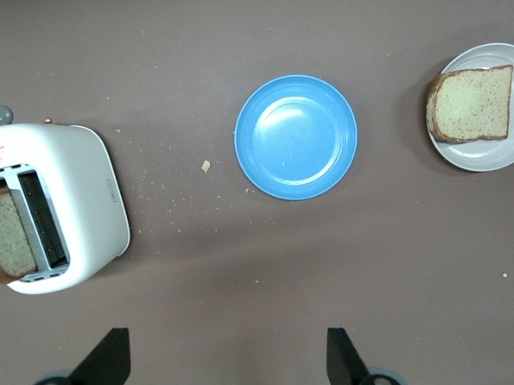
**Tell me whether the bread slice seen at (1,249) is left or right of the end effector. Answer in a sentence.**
With respect to the fingers, the bread slice seen at (1,249) is located on the left.

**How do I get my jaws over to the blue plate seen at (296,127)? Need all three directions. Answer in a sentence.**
For the jaws to reach the blue plate seen at (296,127), they need to travel 3.4 in right, 6.3 in up and 15.9 in forward.

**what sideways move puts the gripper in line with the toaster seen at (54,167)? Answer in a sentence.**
Measured sideways from the fingers, the position of the toaster seen at (54,167) is 9.3 in left.

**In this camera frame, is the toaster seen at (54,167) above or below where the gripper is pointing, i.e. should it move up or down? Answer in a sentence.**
Seen from the hand camera, aiming at the toaster seen at (54,167) calls for a shift up.

